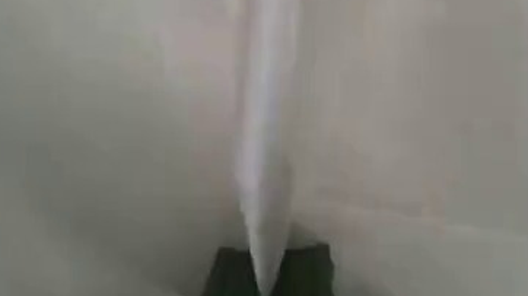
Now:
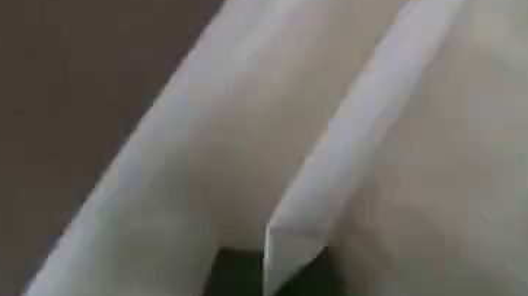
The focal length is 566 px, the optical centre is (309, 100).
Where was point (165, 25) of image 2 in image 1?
out of view
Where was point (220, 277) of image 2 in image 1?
on the gripper
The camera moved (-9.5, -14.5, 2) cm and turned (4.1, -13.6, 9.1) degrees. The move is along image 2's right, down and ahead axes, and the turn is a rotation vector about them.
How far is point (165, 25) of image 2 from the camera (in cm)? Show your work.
Match in image 1: out of view, so can't triangulate
Estimated depth ≈ 18.3 cm
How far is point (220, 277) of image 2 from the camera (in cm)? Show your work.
Match in image 1: it moves with the camera, so can't triangulate
Estimated depth ≈ 12.7 cm
